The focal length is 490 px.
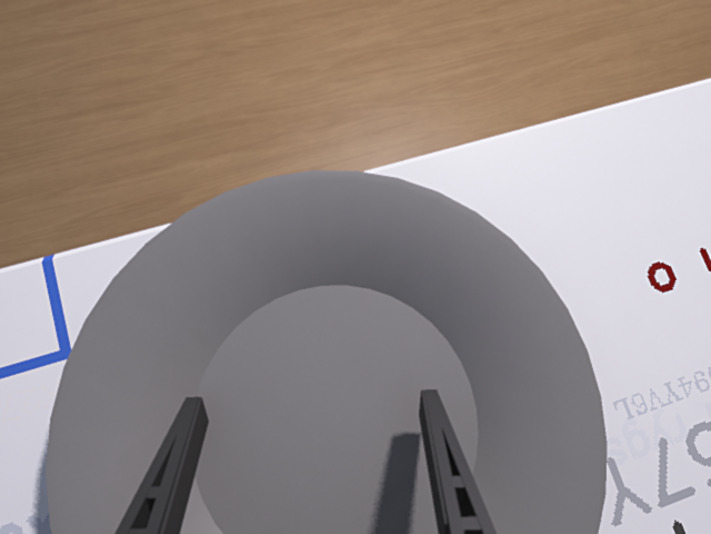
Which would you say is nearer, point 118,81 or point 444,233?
point 444,233

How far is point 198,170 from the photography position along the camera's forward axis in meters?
1.13

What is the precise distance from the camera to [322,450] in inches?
5.34

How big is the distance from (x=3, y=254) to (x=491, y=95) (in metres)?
1.18

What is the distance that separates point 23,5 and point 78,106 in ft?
0.98

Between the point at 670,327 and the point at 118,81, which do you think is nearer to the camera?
the point at 670,327

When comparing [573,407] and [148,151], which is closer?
[573,407]

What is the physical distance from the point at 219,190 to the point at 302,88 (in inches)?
12.73

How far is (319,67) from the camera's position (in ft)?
3.95

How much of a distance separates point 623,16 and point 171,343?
1.56m

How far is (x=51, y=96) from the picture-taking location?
1135mm

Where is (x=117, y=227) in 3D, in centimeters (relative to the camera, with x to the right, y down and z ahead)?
(-52.6, -8.7, 108.6)

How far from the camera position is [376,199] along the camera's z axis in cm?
14.2

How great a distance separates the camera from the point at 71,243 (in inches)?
42.16

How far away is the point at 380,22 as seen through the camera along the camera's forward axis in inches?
48.99

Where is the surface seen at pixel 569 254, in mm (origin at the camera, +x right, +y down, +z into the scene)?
(68, -4, 157)

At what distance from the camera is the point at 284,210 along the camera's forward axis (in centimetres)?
13.9

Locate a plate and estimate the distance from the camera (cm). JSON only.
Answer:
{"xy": [330, 368], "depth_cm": 14.0}
